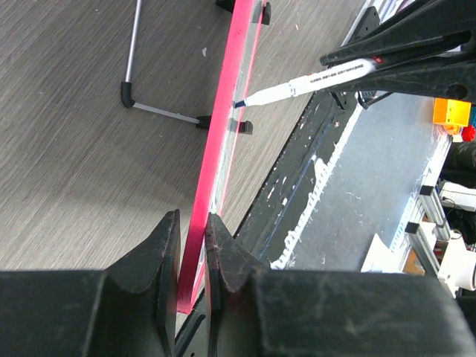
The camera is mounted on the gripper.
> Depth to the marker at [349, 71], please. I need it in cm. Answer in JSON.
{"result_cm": 18.0}
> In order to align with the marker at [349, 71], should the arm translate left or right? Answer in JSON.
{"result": "right"}
